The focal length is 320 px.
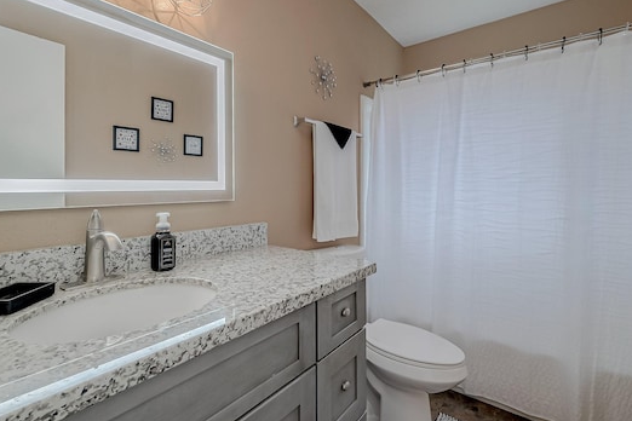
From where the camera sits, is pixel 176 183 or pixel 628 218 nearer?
pixel 176 183

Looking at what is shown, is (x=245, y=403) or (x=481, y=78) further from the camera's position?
(x=481, y=78)

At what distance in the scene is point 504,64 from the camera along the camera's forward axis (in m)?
1.81

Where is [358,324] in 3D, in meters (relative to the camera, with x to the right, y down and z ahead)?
(0.14, 0.38, 1.10)

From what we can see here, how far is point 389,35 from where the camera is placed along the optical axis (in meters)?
2.63

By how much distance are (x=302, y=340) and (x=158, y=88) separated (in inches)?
38.1

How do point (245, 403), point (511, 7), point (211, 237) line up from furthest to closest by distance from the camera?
point (511, 7) → point (211, 237) → point (245, 403)

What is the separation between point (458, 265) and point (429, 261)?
6.8 inches

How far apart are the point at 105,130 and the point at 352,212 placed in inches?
57.7

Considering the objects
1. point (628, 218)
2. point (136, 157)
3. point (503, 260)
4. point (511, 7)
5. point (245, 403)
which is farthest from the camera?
point (511, 7)

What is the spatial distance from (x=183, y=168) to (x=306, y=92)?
905 mm

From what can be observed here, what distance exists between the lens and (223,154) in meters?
1.31

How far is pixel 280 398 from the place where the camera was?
76cm

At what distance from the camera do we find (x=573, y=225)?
1662mm

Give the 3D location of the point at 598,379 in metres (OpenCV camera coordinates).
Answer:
(1.34, 0.80, 1.64)

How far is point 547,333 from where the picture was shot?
1764mm

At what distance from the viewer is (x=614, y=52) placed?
1.55 meters

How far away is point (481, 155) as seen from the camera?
1887 millimetres

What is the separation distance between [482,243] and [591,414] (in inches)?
35.5

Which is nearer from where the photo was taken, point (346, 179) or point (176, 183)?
point (176, 183)

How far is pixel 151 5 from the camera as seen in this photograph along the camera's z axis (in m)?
1.06

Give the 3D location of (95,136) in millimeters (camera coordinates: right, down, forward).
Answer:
(-681, -229, 936)

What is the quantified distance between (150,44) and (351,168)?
1315mm
